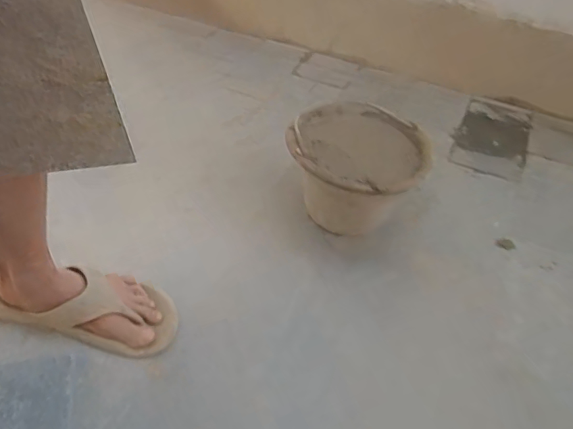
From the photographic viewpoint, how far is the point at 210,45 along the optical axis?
4.915 feet

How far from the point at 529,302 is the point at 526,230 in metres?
0.174

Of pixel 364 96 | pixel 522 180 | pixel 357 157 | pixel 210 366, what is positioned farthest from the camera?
pixel 364 96

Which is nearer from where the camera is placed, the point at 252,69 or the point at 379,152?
the point at 379,152

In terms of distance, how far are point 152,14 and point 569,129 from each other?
1.203 meters

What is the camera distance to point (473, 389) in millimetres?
752

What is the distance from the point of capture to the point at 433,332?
803 millimetres

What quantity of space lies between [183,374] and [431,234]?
1.730 feet

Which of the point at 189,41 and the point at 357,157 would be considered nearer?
the point at 357,157

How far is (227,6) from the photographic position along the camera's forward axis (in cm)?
145.6

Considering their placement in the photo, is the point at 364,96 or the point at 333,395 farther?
the point at 364,96

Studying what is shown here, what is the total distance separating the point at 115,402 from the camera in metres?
0.679

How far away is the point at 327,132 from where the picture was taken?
931 mm

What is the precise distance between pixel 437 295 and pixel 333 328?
0.627 ft

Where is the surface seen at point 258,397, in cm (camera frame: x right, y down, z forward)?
(-3.9, 25.0, 68.5)

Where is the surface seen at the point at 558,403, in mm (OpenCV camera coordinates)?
(384, 269, 730)

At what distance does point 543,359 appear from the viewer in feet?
2.535

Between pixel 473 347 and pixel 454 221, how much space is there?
28.7cm

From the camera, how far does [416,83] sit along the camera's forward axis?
4.475ft

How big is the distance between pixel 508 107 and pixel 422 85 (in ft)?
0.729

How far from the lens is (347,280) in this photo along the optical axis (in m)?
0.870

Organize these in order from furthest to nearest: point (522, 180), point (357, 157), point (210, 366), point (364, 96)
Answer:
point (364, 96)
point (522, 180)
point (357, 157)
point (210, 366)

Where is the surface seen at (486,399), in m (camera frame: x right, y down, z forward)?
(0.289, 0.269, 0.743)
